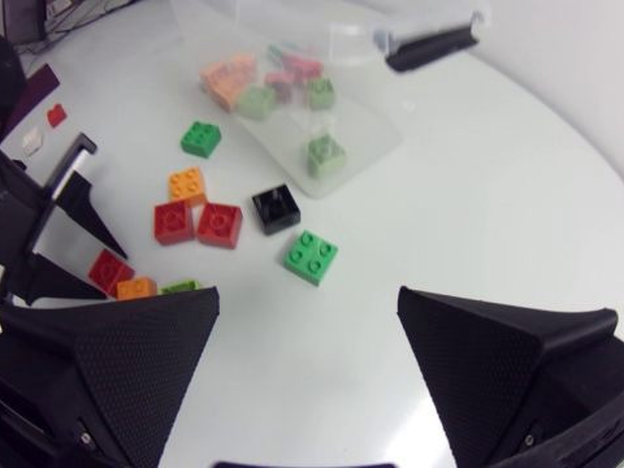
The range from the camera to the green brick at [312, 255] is 228 millimetres.
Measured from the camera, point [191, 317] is 83 millimetres away.
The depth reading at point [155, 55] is 388 millimetres.
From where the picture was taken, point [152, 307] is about 64 millimetres away.
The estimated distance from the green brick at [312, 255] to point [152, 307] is 169 millimetres.
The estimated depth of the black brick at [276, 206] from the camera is 247 millimetres.
